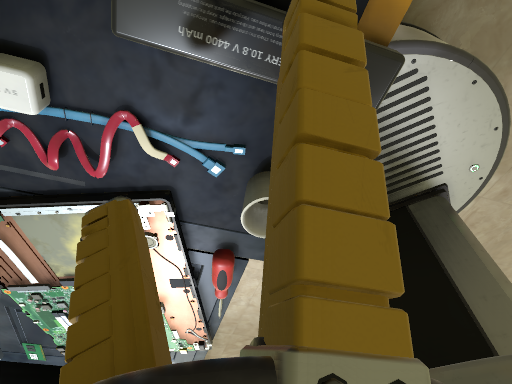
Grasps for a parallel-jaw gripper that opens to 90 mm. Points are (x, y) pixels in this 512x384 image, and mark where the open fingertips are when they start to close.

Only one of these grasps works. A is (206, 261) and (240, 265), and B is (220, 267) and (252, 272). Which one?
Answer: A

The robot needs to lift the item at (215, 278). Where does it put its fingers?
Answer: [[204, 270], [241, 271]]

